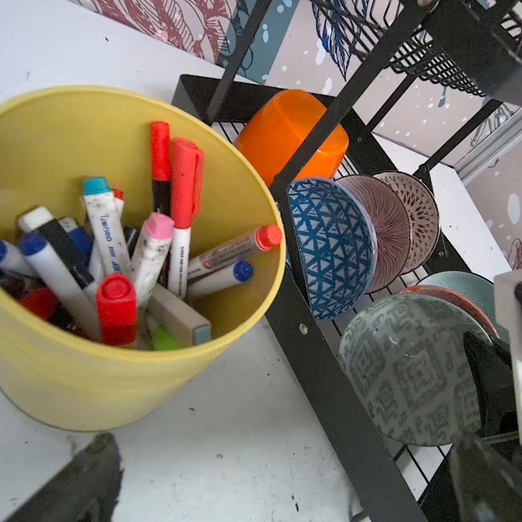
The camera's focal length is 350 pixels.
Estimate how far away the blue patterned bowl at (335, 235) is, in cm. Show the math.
True span ≈ 10.3 cm
Edges: (324, 179), (350, 309)
Span in pixels = √((350 - 324)² + (309 - 179)²) = 133 px
Distance from the camera = focal length · true span / span in pixels = 350 · 10.3 / 133 = 27.1 cm
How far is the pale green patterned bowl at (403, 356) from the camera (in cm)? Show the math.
True span ≈ 12.1 cm
Edges: (402, 442), (420, 295)
Span in pixels = √((420 - 402)² + (442 - 295)²) = 148 px
Distance from the camera = focal length · true span / span in pixels = 350 · 12.1 / 148 = 28.6 cm
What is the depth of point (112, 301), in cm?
11.4
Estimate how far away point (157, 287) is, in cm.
18.7
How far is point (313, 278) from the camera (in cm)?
30.5
